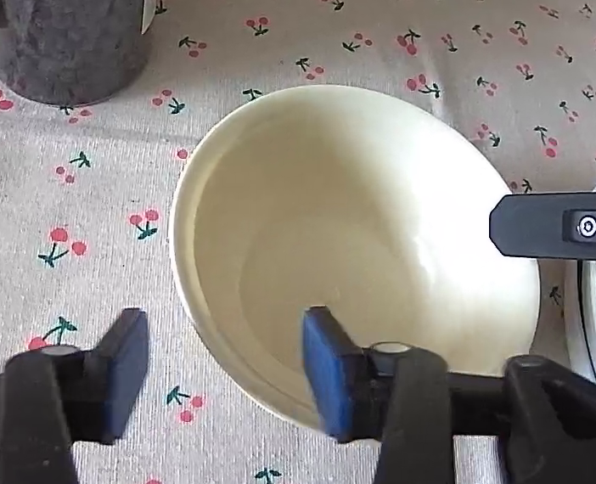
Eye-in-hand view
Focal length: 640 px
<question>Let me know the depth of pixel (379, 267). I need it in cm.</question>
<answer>Approx. 21.3 cm</answer>
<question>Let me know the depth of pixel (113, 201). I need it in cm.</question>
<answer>Approx. 22.7 cm</answer>
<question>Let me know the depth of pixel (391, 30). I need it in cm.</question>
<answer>Approx. 30.3 cm</answer>
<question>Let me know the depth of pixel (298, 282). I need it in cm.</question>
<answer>Approx. 19.9 cm</answer>
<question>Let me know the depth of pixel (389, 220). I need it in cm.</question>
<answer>Approx. 21.5 cm</answer>
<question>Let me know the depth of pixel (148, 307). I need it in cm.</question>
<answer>Approx. 21.2 cm</answer>
